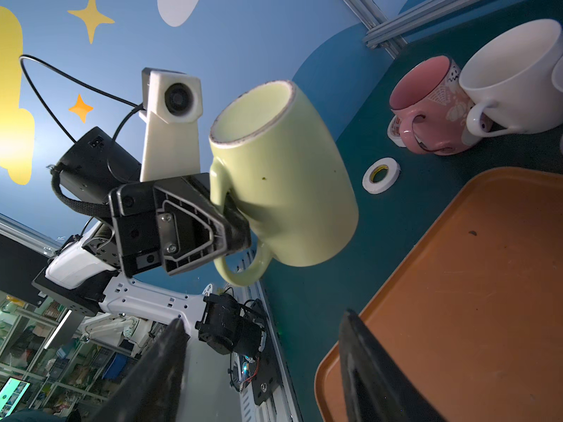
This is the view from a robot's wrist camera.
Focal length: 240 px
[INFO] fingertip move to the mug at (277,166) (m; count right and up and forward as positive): 0.01, 0.05, 0.05
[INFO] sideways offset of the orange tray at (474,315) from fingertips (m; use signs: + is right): 0.24
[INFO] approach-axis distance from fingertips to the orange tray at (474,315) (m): 0.11
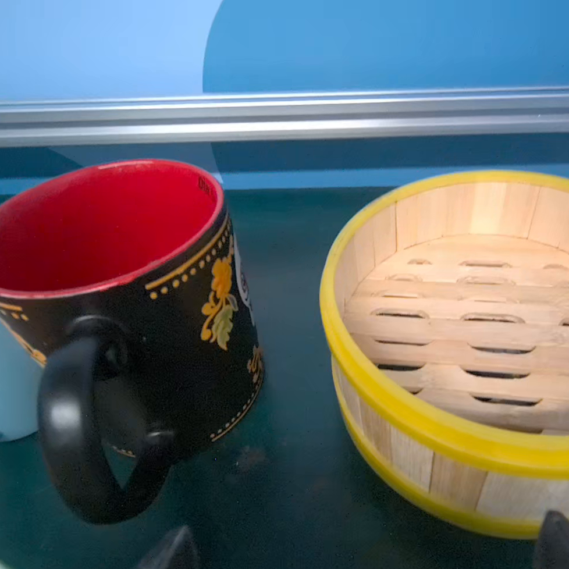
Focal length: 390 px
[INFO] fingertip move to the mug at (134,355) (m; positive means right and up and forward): -0.09, 0.01, 0.07
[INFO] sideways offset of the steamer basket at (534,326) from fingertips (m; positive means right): 0.10
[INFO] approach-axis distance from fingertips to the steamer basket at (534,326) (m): 0.12
